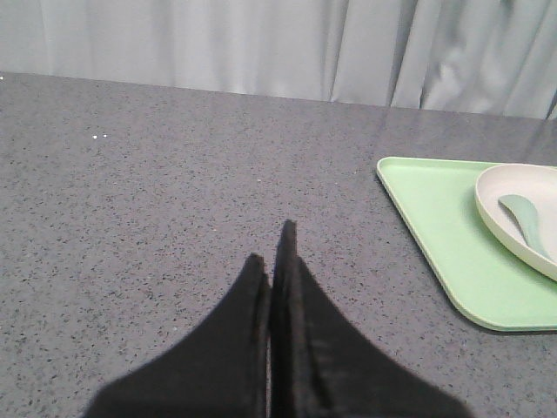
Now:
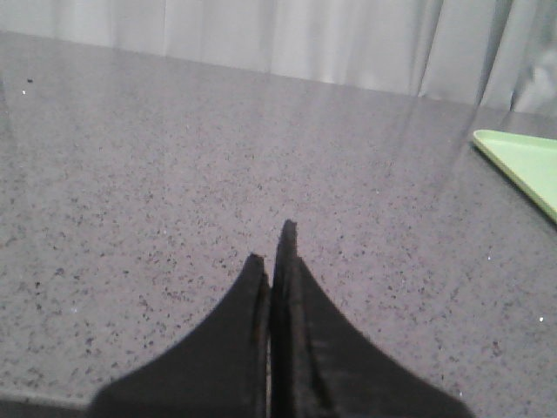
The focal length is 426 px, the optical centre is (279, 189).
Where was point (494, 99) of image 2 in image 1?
[404, 100]
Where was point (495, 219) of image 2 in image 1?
[387, 291]
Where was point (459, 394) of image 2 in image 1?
out of view
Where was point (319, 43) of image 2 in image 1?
[224, 53]
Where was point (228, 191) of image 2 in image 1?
[112, 308]
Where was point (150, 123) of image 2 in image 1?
[27, 204]
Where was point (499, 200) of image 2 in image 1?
[393, 259]
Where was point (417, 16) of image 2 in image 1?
[323, 22]
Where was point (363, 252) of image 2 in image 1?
hidden
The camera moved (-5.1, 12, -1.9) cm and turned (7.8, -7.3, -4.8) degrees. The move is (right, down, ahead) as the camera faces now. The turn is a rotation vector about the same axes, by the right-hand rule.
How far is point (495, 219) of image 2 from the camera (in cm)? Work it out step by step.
Same point in image 1: (387, 291)
Lens distortion: small
Corrected for the turn = (387, 291) rotated by (-7.8, 7.3, 4.8) degrees = (441, 373)
Disparity in y = 373 - 219 = 154 px
Pixels from centre = 373 - 189 = 184 px
Depth = (focal length × move down - pixels from centre × move ahead) / disparity = (426 × 12 - 184 × (-1.9)) / 154 = (5112 - (-349.6)) / 154 = 5461.6 / 154 = 35.5 cm
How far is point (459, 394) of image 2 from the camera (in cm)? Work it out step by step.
Same point in image 1: out of view, so can't triangulate
Depth by eye ≈ 19.6 cm
